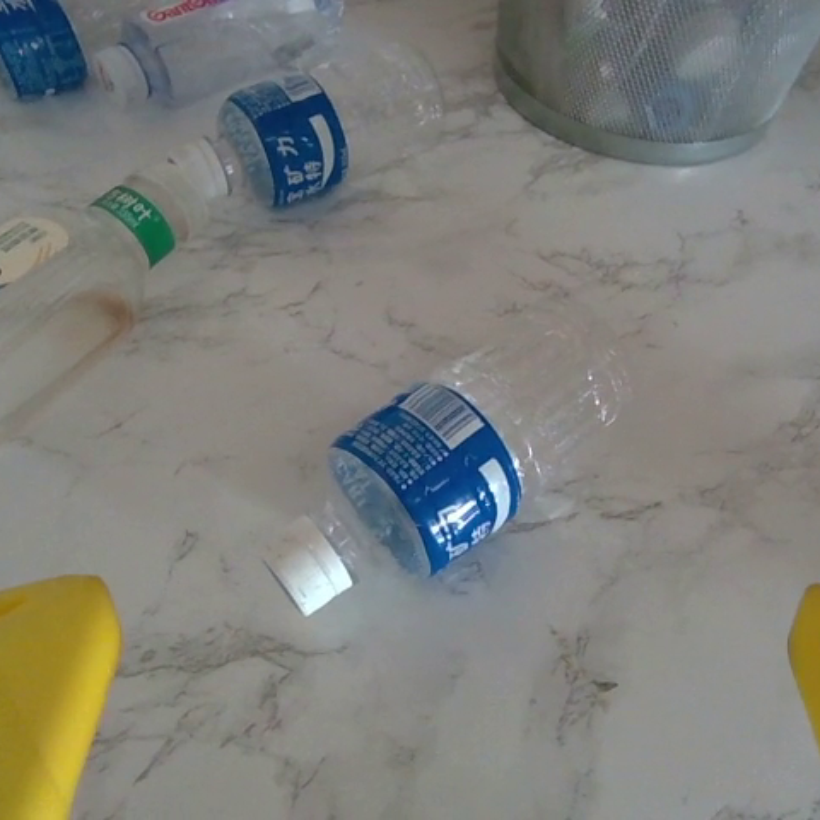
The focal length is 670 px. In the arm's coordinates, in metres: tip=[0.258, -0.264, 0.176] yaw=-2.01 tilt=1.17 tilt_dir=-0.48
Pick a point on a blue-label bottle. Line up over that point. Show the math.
Blue-label bottle: pixel (433, 482)
Going straight down, the gripper lands at: (408, 785)
Error right in the image ~ 0.002 m
Error up in the image ~ 0.085 m
Image right, in the arm's axes = (cos(yaw), sin(yaw)) = (cos(-2.01), sin(-2.01)) = (-0.425, -0.905)
Image up, in the arm's axes = (-sin(yaw), cos(yaw)) = (0.905, -0.425)
Move = error right * image right + error up * image up = 0.002 * (-0.425, -0.905) + 0.085 * (0.905, -0.425) = (0.076, -0.038) m
Target = tip + move = (0.258, -0.264) + (0.076, -0.038) = (0.334, -0.302) m
Length of the move = sqrt(0.076**2 + (-0.038)**2) = 0.085 m
Lined up before moving (within 0.02 m)? 0.085 >= 0.02, so no
